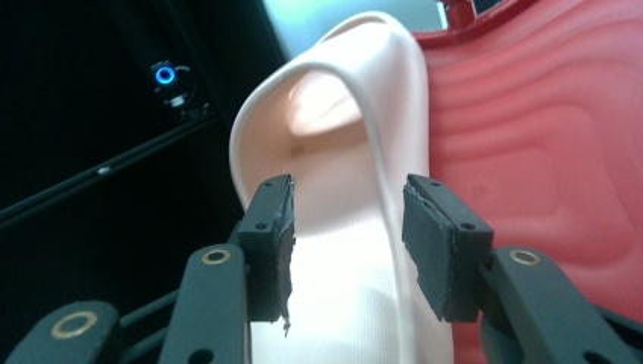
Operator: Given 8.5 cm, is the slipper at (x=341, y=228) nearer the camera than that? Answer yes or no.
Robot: no
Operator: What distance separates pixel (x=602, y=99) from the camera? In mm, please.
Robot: The camera sees pixel (x=602, y=99) at a depth of 154 mm.
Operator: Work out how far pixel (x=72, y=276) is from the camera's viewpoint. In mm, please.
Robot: The camera sees pixel (x=72, y=276) at a depth of 922 mm.
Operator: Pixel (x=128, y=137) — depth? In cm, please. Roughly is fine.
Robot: In camera coordinates, pixel (x=128, y=137) has a depth of 107 cm.
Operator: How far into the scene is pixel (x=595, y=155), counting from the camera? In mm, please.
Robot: Pixel (x=595, y=155) sits 144 mm from the camera.
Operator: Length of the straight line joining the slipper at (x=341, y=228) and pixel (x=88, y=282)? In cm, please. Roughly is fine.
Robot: The vector from the slipper at (x=341, y=228) to pixel (x=88, y=282) has a length of 107 cm.
